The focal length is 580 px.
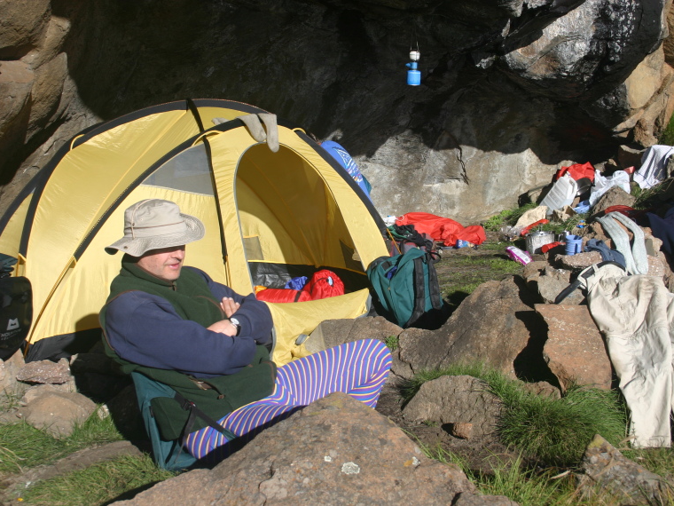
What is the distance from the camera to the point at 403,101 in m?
7.89

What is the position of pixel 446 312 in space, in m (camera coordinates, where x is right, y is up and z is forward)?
(0.91, -0.50, 4.85)

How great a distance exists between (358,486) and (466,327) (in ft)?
7.47

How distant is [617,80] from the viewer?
7052mm

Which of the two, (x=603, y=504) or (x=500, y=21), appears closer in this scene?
(x=603, y=504)

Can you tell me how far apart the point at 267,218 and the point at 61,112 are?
212cm

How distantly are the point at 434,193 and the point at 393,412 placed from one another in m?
5.75

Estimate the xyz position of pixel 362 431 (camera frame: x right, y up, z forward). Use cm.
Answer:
(9, -62, 203)

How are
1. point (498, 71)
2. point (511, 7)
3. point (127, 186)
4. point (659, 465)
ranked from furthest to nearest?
point (498, 71) → point (511, 7) → point (127, 186) → point (659, 465)

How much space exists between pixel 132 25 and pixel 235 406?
4.71 m

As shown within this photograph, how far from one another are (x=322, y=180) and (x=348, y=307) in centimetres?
124

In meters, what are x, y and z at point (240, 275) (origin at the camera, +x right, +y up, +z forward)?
(-0.76, -0.18, 4.61)

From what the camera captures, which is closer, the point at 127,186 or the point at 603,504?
the point at 603,504

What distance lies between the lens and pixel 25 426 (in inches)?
128

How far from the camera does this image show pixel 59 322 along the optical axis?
425cm

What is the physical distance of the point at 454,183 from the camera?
868 cm

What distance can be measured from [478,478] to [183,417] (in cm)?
133

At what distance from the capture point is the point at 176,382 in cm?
240

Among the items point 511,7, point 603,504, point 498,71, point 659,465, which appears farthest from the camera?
point 498,71

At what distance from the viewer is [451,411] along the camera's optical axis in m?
3.18

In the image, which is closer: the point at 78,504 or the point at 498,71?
the point at 78,504

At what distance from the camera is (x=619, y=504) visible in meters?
2.21

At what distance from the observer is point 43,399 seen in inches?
136
